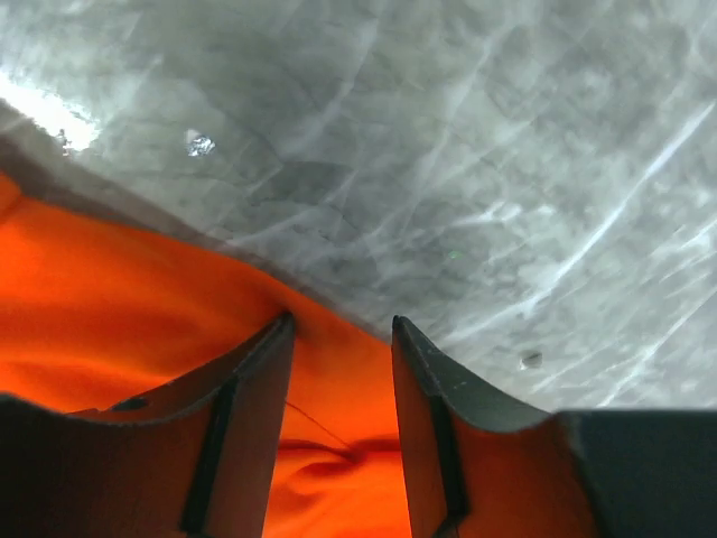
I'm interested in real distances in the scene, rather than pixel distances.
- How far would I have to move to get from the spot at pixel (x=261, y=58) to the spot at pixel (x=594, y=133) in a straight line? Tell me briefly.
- It's about 111 mm.
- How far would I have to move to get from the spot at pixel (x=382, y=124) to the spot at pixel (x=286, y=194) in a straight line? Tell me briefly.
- It's about 33 mm.
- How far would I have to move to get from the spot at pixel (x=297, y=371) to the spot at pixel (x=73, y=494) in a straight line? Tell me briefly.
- It's about 121 mm.
